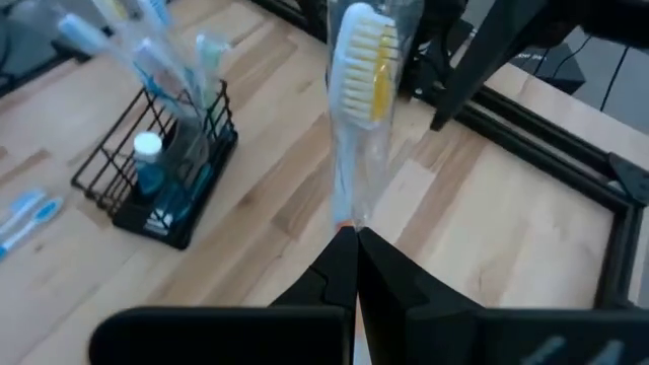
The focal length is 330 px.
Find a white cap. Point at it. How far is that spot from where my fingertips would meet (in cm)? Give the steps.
Where the fingertips would meet: at (356, 239), depth ≈ 10.9 cm
White cap: at (147, 143), depth ≈ 28.9 cm
Forward = object depth - fingertip depth = 28.9 - 10.9 = 18.0 cm
Right of the fingertips ≈ -16.7 cm
Down from the fingertips ≈ -5.4 cm
Straight-line distance = sqrt(forward^2 + right^2 + down^2) = sqrt(18.0^2 + (-16.7)^2 + (-5.4)^2) = 25.1 cm
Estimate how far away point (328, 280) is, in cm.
6.8
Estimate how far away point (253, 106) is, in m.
0.448
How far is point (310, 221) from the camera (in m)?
0.382
